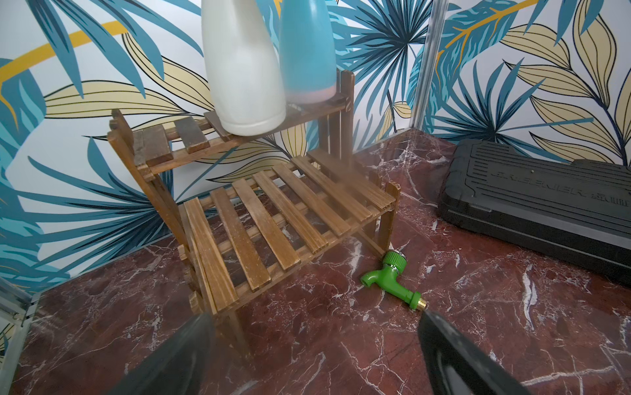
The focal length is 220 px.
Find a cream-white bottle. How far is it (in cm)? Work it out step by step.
Location: (240, 55)
Edge pixels: (206, 71), (277, 58)
Apparent size = √((277 - 206)² + (71 - 58)²) = 72 px
True size ≈ 7.3 cm
Distance from the camera = focal length · true size / apparent size = 220 · 7.3 / 72 = 22.3 cm
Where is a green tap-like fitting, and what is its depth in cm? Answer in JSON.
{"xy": [393, 261], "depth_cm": 39.9}
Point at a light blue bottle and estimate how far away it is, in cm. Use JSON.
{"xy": [307, 47], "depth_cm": 28.2}
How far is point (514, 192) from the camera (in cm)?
44.8
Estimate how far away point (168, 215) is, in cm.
27.5
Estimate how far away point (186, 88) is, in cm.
44.2
